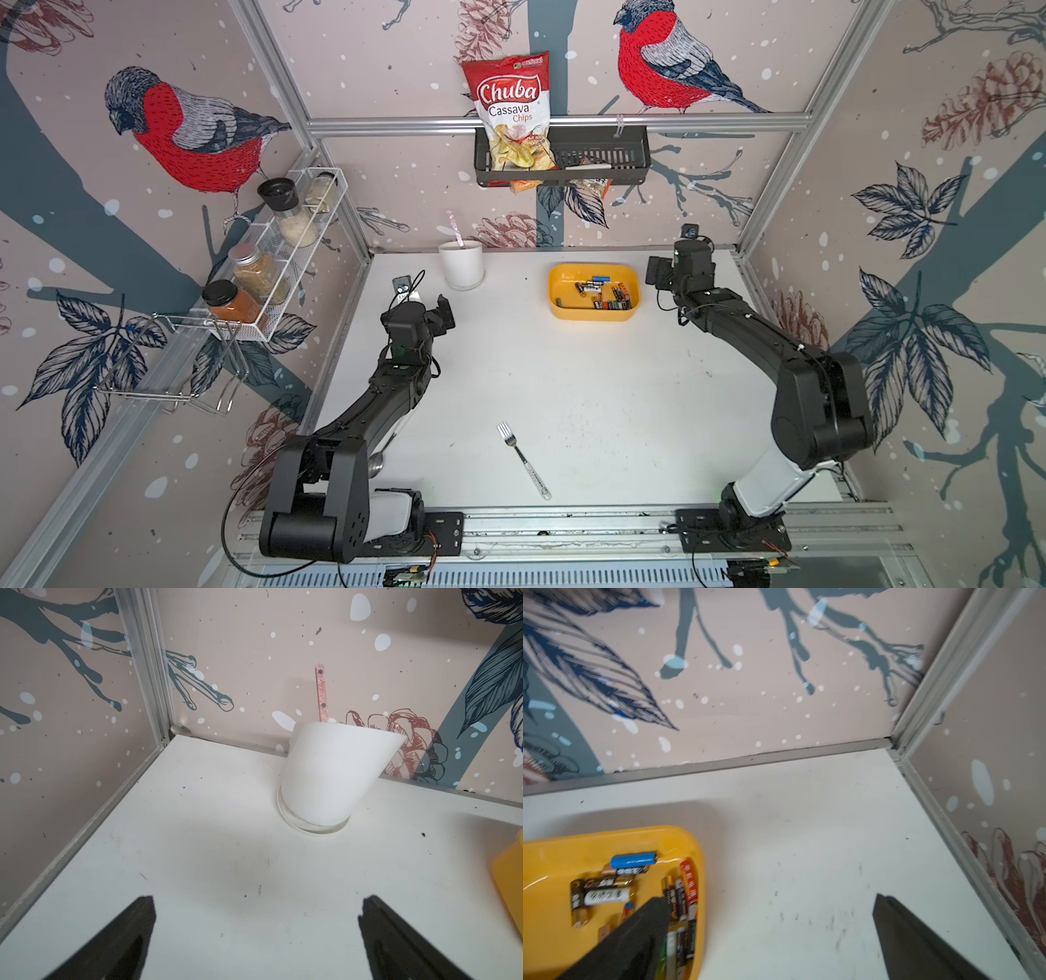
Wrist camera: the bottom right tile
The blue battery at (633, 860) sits 28.1cm from the camera.
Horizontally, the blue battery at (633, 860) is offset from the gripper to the left.
